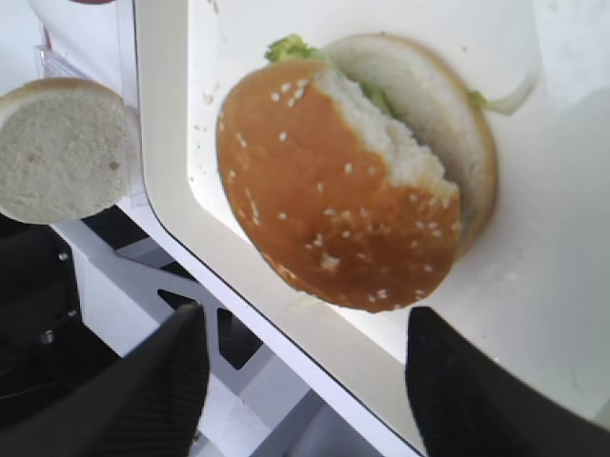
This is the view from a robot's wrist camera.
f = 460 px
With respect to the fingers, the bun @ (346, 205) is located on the right.
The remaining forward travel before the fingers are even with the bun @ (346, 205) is 2 cm.
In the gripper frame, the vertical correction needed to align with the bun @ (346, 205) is 3 cm up.
